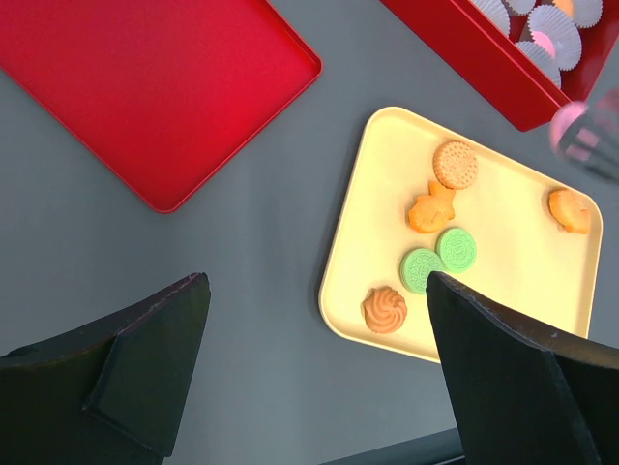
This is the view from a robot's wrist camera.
Prompt: Based on the photo, which is closer to the gripper's fingertips: the red box at pixel 452,26 or the orange swirl?
Response: orange swirl

Prompt: Relative to the gripper's fingertips, which is farther away, the fish-shaped orange cookie at pixel 430,212 or the round orange cookie at pixel 455,157?
Response: round orange cookie

